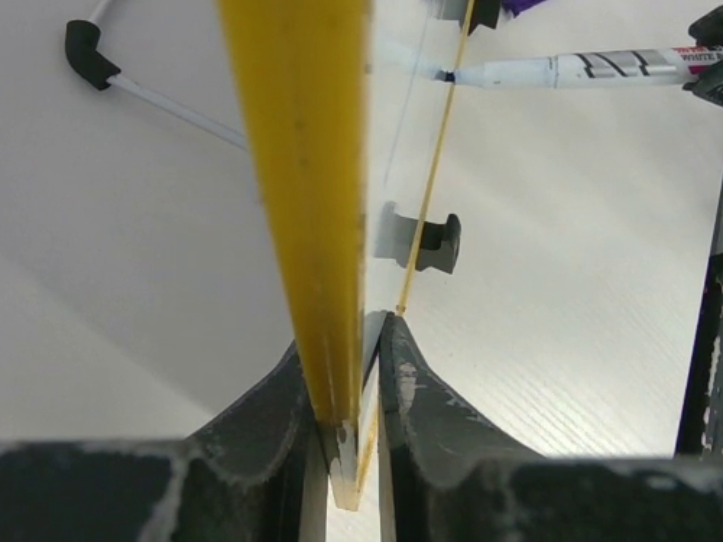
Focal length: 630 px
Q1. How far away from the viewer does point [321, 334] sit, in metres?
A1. Approximately 0.074 metres

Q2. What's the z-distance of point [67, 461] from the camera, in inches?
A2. Approximately 1.4 inches

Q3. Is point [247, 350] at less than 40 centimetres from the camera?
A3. Yes

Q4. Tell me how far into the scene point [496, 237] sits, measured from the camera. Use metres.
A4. Approximately 0.317 metres

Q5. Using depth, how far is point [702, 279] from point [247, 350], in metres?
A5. Approximately 0.335 metres

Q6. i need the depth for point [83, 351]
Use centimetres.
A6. Approximately 19.7 centimetres

